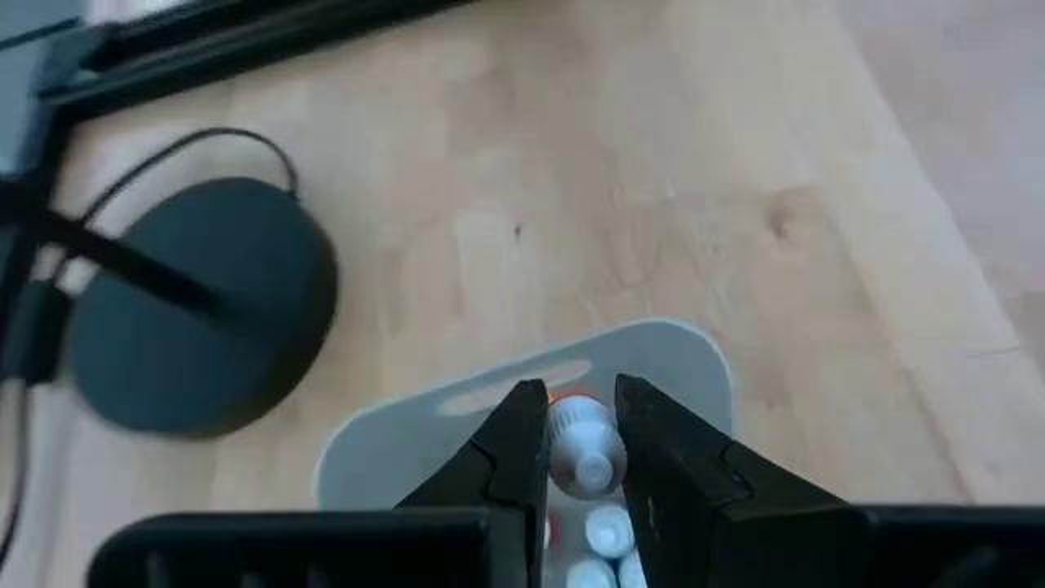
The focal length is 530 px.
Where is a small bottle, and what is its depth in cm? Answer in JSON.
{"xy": [590, 459], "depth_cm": 8.7}
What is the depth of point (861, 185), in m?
0.250
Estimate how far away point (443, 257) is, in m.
0.287
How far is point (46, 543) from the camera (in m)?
0.275
